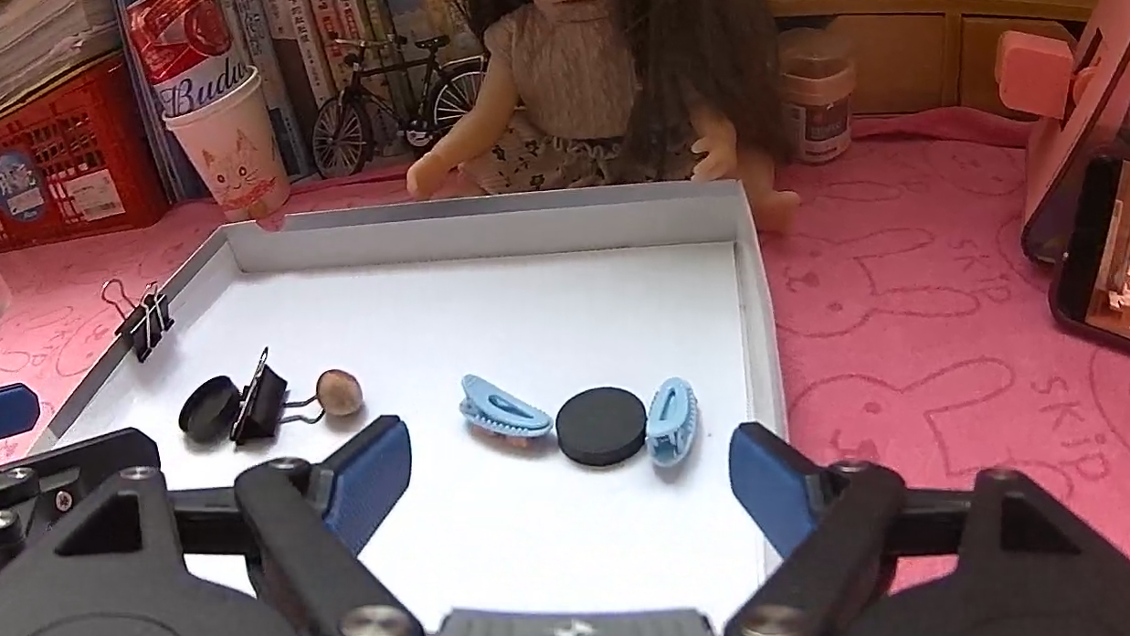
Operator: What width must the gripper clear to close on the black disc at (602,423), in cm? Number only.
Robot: 3.2
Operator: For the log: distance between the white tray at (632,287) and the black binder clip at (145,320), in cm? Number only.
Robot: 24.6
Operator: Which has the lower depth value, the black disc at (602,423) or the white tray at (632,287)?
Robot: black disc
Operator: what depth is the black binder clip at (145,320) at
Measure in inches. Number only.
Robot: 11.7
